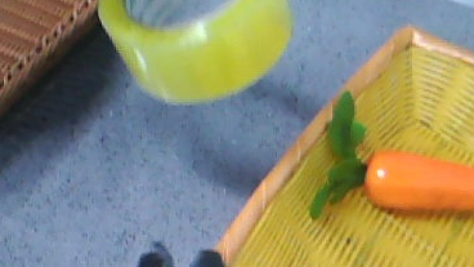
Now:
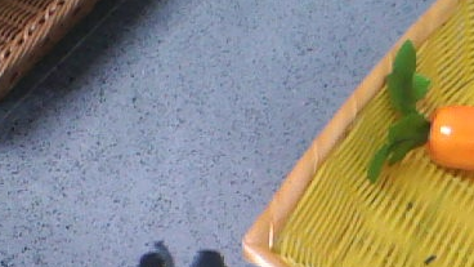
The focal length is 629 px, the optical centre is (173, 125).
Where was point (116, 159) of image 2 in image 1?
[85, 195]
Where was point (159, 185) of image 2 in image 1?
[124, 220]
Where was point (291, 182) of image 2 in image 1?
[242, 221]
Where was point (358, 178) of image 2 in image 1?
[303, 216]
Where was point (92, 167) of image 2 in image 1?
[62, 203]
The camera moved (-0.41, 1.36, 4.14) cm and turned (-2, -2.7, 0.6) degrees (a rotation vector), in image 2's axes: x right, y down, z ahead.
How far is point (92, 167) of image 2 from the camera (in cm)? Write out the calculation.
In image 1: (62, 203)
Lens distortion: small
With the camera's turn undone = (62, 203) rotated by (2, 2.7, -0.6) degrees = (93, 181)
Parallax in y = 181 − 167 = 14 px
Pixels from centre = 181 − 125 = 56 px
Depth = (focal length × move down − pixels from centre × move ahead) ÷ parallax = (629 × 1.36 − 56 × 4.14) ÷ 14 = (855.44 − 231.84) ÷ 14 = 623.6 ÷ 14 = 44.5 cm
